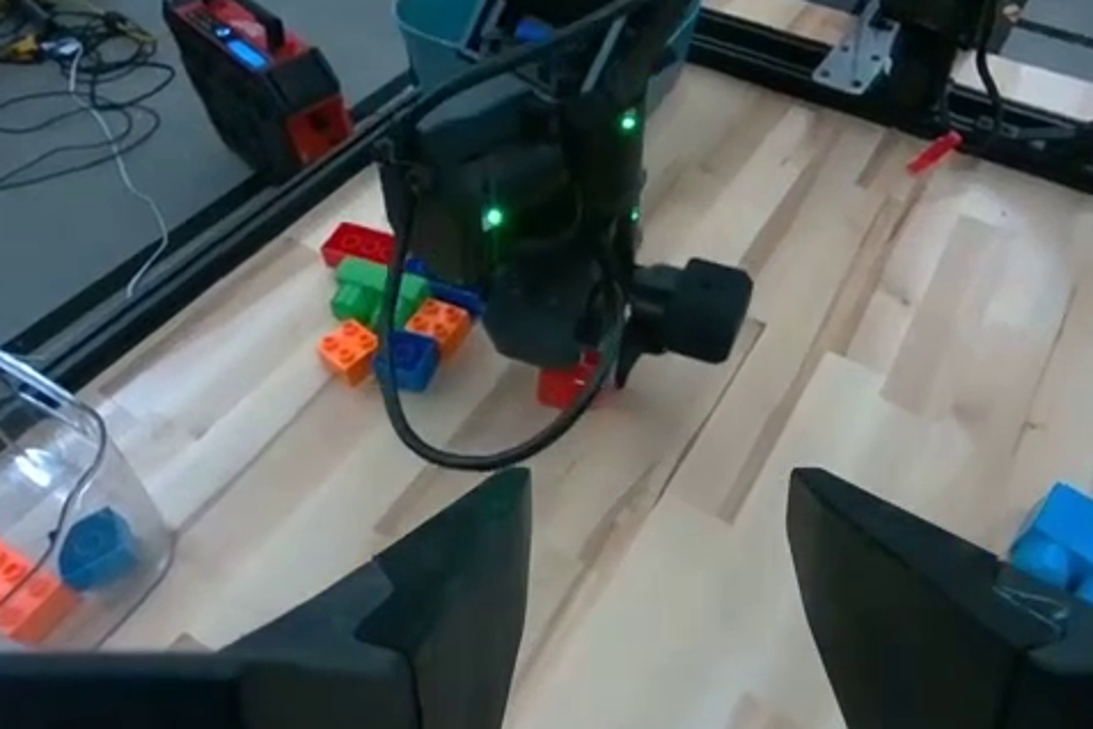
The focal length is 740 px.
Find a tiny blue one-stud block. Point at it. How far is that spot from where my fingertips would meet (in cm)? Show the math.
Where the fingertips would meet: pixel (664, 496), depth ≈ 11.0 cm
Tiny blue one-stud block: pixel (97, 551), depth ≈ 38.4 cm
Forward = object depth - fingertip depth = 38.4 - 11.0 = 27.4 cm
Right of the fingertips ≈ -27.1 cm
Down from the fingertips ≈ 7.7 cm
Straight-line distance = √(forward² + right² + down²) = √(27.4² + (-27.1)² + 7.7²) = 39.3 cm
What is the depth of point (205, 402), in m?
0.477
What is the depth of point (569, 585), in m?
0.405
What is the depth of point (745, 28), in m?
0.743
